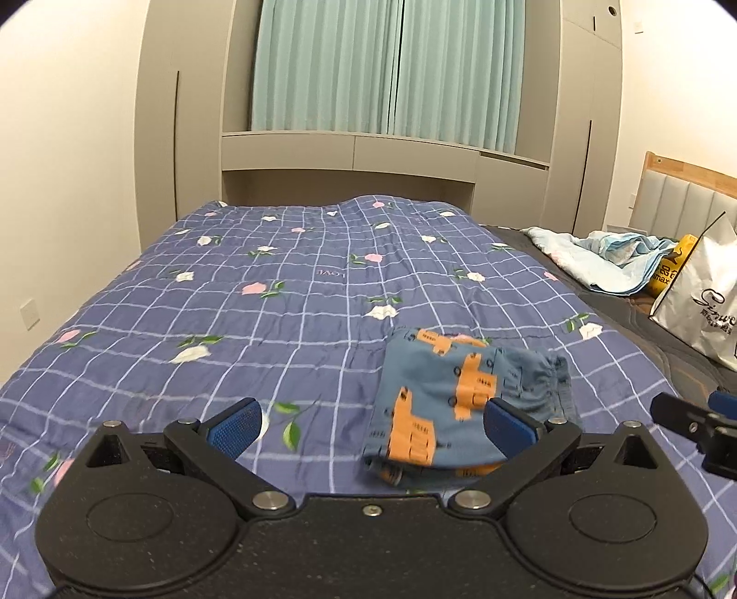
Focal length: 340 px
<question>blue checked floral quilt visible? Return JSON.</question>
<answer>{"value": true}</answer>
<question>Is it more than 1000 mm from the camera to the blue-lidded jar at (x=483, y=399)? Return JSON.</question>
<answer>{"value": null}</answer>
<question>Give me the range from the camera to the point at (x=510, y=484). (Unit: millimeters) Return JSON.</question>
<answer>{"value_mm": 64}</answer>
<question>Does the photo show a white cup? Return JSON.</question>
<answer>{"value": false}</answer>
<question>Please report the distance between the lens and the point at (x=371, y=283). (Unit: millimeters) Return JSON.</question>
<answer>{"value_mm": 630}</answer>
